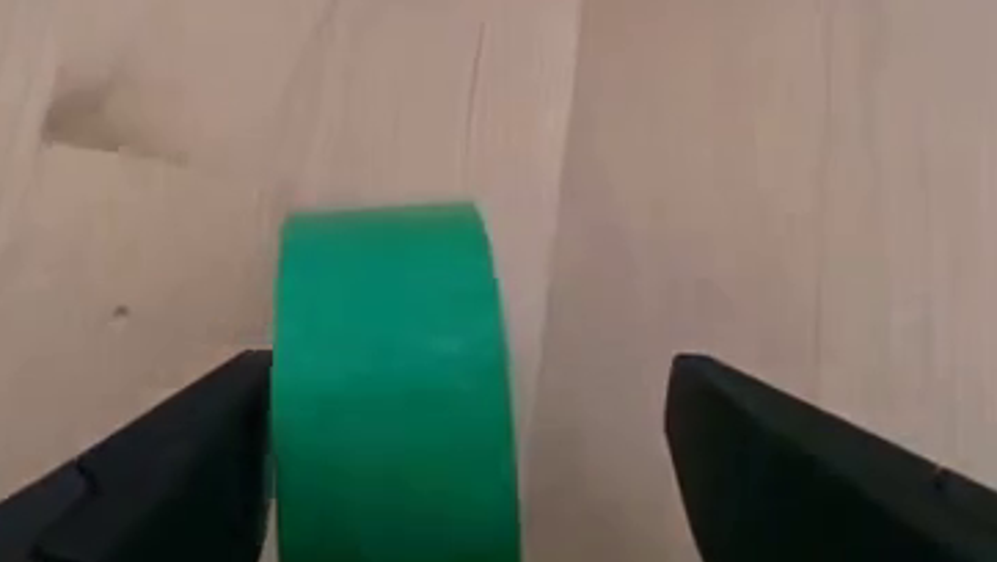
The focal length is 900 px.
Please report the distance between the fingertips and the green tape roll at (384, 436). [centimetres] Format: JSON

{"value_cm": 2.2}

